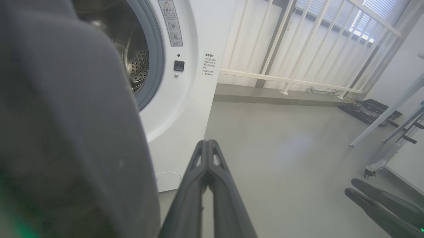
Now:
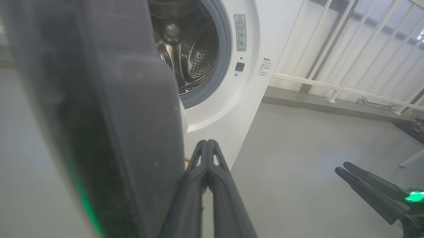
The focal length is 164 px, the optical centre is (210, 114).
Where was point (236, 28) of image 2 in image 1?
[165, 18]
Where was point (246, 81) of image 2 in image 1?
[191, 82]
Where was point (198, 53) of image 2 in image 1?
[137, 53]
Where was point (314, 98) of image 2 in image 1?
[269, 91]
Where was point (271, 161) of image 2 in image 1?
[235, 164]
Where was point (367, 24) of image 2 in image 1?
[308, 19]
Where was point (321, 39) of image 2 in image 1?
[269, 35]
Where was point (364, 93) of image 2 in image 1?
[311, 83]
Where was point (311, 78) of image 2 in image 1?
[264, 73]
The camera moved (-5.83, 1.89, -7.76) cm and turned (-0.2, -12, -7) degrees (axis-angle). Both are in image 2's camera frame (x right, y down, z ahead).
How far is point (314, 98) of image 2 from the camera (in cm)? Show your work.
Same point in image 1: (269, 91)
Lens distortion: small
With the camera's turn undone = (269, 91) rotated by (0.2, 12, 7) degrees = (314, 98)
Shift in x = 314 - 314 = 0 px, too small to triangulate
Depth by eye ≈ 154.7 cm
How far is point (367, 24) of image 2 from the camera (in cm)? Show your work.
Same point in image 1: (308, 19)
Lens distortion: too large to triangulate
Depth by eye ≈ 111.3 cm
